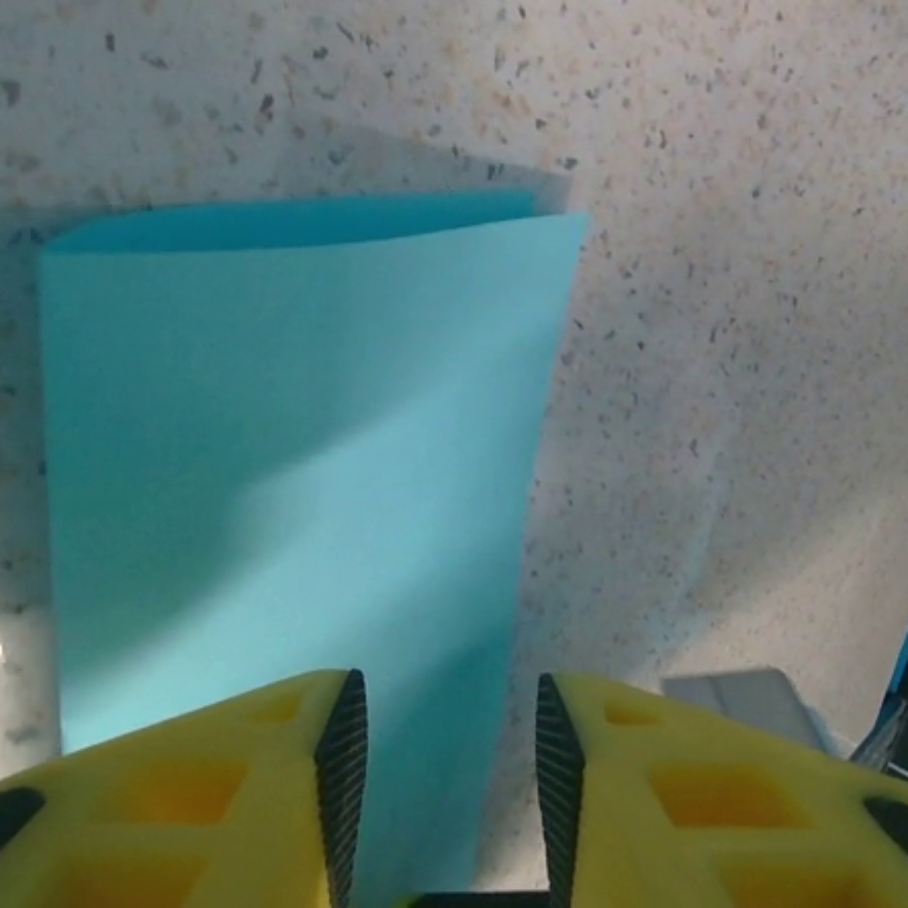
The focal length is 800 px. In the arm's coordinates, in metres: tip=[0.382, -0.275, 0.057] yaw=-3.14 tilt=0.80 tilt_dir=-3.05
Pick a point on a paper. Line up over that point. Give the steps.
Paper: at (297, 391)
Going straight down, the gripper lands at: (245, 560)
Offset right in the picture: about 0.012 m
Offset up in the picture: about 0.025 m
Picture right, in the arm's axes = (cos(yaw), sin(yaw)) = (cos(-3.14), sin(-3.14)) = (-1.000, -0.002)
Picture up, in the arm's axes = (-sin(yaw), cos(yaw)) = (0.002, -1.000)
Move = offset right * picture right + offset up * picture up = 0.012 * (-1.000, -0.002) + 0.025 * (0.002, -1.000) = (-0.012, -0.025) m
Goal = tip + move = (0.382, -0.275) + (-0.012, -0.025) = (0.370, -0.300) m
Distance to move = sqrt((-0.012)^2 + (-0.025)^2) = 0.028 m
Already lined up (within 0.02 m)? 0.028 >= 0.02, so no
